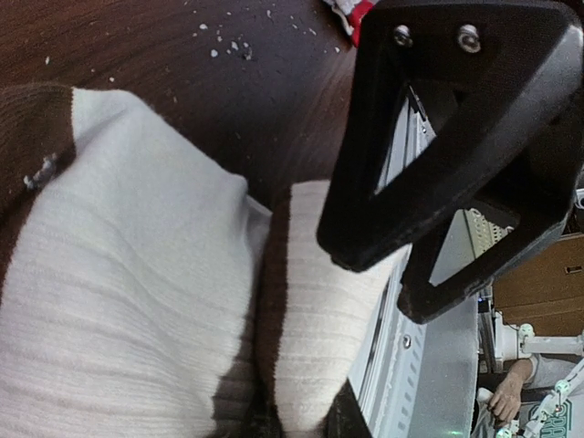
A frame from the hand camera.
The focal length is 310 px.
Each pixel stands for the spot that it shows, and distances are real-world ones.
Straight-line distance, pixel (x=163, y=130) to pixel (x=425, y=252): 11cm.
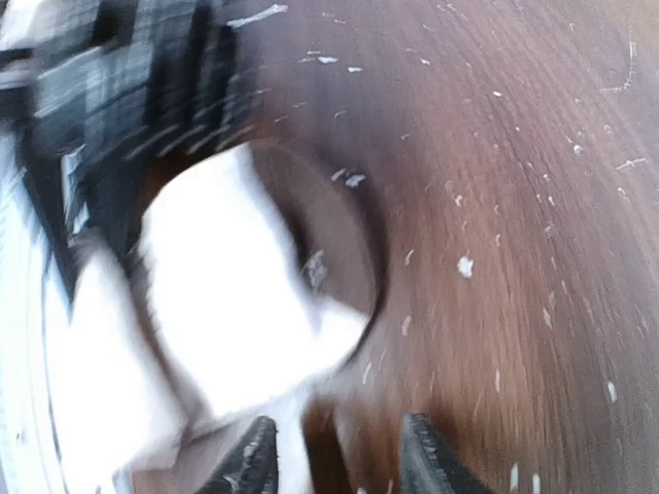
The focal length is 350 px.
Straight-line distance, pixel (x=350, y=150) to pixel (x=255, y=376): 9cm.
